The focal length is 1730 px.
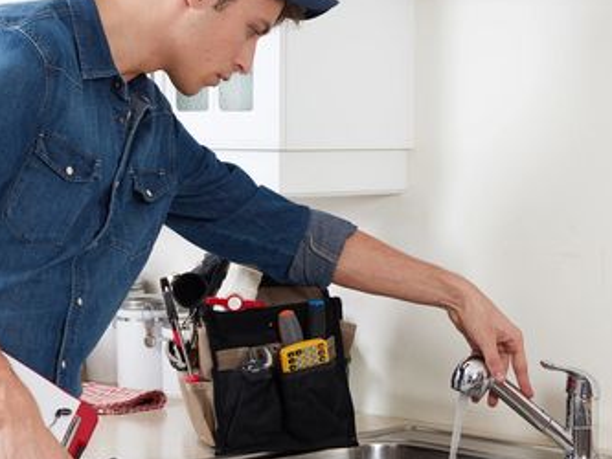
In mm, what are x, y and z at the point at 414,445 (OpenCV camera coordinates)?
(178, 355, 2849)

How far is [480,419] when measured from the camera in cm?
295

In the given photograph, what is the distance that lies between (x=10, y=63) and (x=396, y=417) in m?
1.32

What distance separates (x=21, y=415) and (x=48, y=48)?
48 cm

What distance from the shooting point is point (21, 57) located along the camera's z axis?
200 cm

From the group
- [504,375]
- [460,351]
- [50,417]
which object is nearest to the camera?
[50,417]

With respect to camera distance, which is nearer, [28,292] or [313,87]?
[28,292]

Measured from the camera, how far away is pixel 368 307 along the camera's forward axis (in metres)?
3.15

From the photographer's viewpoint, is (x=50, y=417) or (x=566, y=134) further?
(x=566, y=134)

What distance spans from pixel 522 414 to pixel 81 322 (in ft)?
2.51

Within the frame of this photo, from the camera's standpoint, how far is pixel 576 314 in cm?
281

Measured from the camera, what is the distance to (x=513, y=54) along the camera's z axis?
9.41 ft

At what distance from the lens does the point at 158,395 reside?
3165mm

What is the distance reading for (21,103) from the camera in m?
1.98

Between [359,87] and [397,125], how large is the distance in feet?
0.38

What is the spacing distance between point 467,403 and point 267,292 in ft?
1.30

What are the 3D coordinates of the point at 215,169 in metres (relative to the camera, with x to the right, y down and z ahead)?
(-0.13, -0.08, 2.46)

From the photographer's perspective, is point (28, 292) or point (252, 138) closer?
point (28, 292)

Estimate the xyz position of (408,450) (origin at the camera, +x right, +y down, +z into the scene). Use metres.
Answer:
(0.17, 0.36, 2.85)

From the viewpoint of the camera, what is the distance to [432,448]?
2.82 meters

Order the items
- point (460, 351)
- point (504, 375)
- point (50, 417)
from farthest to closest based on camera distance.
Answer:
point (460, 351), point (504, 375), point (50, 417)

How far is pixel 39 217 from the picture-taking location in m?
2.08

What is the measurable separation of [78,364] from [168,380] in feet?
3.62
